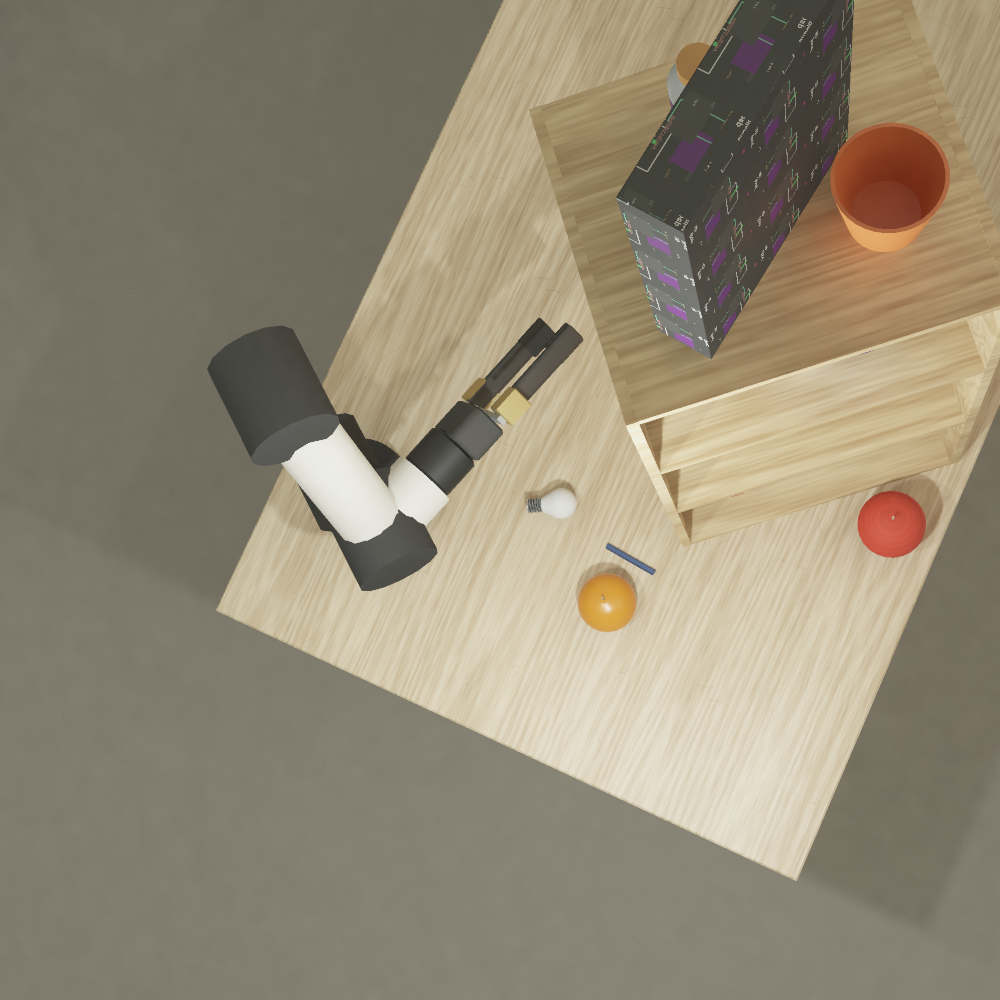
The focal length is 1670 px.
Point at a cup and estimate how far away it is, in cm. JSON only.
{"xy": [889, 184], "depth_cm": 126.1}
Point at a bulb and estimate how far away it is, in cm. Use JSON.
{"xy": [554, 504], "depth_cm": 182.1}
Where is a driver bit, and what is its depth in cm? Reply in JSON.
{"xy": [630, 559], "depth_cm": 182.1}
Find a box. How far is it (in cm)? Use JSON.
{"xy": [738, 162], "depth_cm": 102.1}
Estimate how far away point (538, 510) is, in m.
1.84
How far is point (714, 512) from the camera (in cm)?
181.1
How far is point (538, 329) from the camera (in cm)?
174.7
